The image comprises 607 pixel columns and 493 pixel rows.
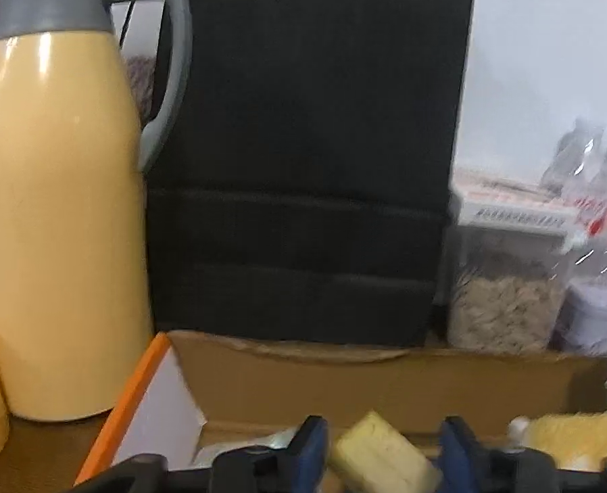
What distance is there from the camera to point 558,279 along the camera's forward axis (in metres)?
0.399

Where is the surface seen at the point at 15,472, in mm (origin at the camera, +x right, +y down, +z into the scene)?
(-188, 132, 258)

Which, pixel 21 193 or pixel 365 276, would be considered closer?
pixel 21 193

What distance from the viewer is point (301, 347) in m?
0.299

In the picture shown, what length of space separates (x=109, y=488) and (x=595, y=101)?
56.4 cm

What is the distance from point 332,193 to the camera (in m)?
0.411

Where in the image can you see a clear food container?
(505, 291)

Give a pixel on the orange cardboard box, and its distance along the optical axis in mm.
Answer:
[130, 399], 228 mm

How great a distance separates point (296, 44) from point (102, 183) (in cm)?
19.0

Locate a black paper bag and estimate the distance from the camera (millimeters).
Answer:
(315, 155), 405 millimeters

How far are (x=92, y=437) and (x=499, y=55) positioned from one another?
0.498m

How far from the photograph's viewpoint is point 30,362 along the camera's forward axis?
290 millimetres

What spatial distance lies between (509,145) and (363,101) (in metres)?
0.203

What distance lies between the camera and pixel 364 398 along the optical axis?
30.3cm

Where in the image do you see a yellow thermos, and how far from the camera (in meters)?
(50, 222), 0.277 meters

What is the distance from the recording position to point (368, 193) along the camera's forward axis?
1.335 ft

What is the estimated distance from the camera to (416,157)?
39.2cm

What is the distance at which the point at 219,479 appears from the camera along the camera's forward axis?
8.5cm

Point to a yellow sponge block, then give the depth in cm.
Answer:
(389, 477), 13.1 cm

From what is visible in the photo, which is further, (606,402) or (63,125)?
(606,402)

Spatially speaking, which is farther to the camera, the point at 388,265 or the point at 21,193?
the point at 388,265

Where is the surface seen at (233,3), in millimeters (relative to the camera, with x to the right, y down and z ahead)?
(-63, -200, 381)
